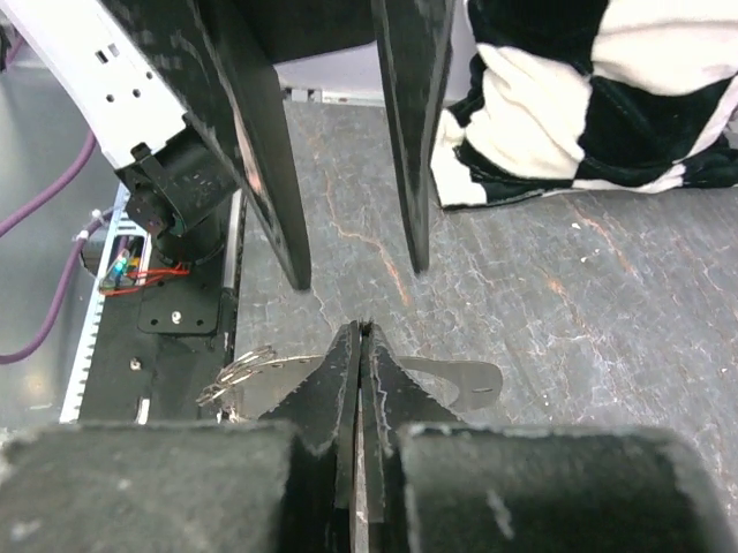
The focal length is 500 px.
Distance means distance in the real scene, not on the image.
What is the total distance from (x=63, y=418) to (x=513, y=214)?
0.490m

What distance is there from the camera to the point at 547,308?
0.521 meters

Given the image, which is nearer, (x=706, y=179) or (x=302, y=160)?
(x=302, y=160)

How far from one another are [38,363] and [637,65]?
59.5 centimetres

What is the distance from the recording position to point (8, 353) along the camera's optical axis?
0.419 metres

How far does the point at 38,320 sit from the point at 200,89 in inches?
16.37

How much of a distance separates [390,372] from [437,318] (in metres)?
0.401

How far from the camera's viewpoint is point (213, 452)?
0.105 ft

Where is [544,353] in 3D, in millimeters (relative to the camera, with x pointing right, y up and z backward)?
(174, -76, -494)

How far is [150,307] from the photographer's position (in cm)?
45.1

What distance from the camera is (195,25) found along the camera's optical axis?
10.8 centimetres

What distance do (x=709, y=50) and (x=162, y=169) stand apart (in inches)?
18.91

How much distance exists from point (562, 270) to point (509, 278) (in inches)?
2.57

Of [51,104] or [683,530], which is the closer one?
[683,530]

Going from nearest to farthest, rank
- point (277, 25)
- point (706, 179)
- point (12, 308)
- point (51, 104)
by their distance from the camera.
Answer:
point (277, 25)
point (12, 308)
point (51, 104)
point (706, 179)

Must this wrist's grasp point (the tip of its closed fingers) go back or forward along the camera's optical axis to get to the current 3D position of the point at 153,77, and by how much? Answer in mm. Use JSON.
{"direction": "forward", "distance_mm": 209}

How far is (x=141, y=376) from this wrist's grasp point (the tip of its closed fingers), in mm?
341

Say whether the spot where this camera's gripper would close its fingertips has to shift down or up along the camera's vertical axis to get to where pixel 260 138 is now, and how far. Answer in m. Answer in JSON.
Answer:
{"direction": "up", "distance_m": 0.053}

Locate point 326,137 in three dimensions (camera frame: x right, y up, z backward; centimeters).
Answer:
(-5.1, 16.8, -60.3)

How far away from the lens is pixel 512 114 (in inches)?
21.16

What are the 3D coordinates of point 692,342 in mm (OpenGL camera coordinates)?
(342, -70, -525)

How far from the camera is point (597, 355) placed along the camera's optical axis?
501 mm

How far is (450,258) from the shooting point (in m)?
0.537

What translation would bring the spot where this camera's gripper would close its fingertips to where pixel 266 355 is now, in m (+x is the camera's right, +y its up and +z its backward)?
(-0.089, -0.053, -0.295)

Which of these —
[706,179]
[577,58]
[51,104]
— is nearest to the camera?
[577,58]

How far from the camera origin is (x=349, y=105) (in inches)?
25.17

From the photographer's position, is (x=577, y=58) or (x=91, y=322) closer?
(x=91, y=322)
